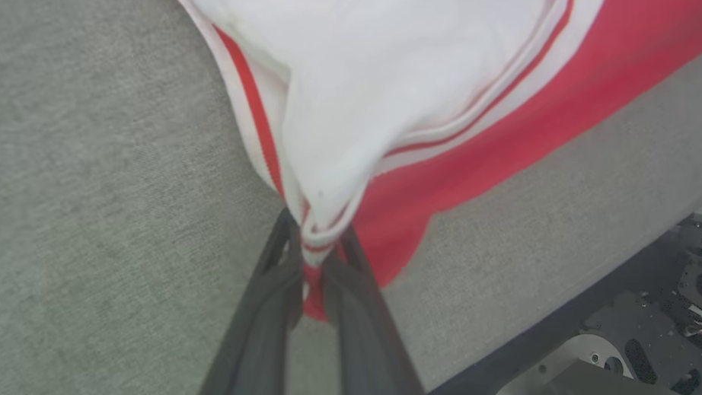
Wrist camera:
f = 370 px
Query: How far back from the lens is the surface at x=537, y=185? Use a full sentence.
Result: Seen from the camera, the surface at x=537, y=185 lies at a depth of 17.5 cm.
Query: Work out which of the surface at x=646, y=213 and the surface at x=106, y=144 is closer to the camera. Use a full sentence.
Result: Between the surface at x=106, y=144 and the surface at x=646, y=213, the nearer to the camera turns out to be the surface at x=106, y=144.
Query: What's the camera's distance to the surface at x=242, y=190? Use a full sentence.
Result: The distance between the camera and the surface at x=242, y=190 comes out to 14.2 cm.
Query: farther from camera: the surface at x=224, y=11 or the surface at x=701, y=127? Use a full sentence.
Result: Checking the surface at x=224, y=11 against the surface at x=701, y=127, the farther from the camera turns out to be the surface at x=701, y=127.
